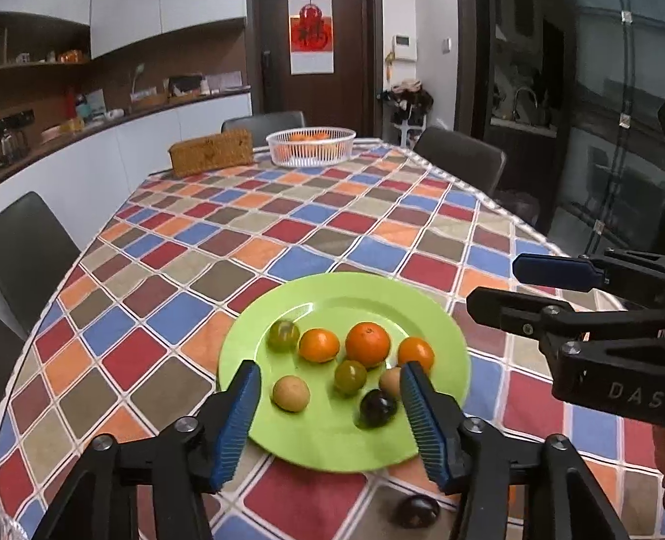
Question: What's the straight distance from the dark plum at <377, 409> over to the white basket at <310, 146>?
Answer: 71.3 cm

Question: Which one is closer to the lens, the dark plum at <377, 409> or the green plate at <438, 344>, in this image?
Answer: the dark plum

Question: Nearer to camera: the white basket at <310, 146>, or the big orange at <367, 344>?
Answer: the big orange

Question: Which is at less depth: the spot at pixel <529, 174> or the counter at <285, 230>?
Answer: the counter at <285, 230>

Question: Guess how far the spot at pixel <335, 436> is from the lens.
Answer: 19.3 cm

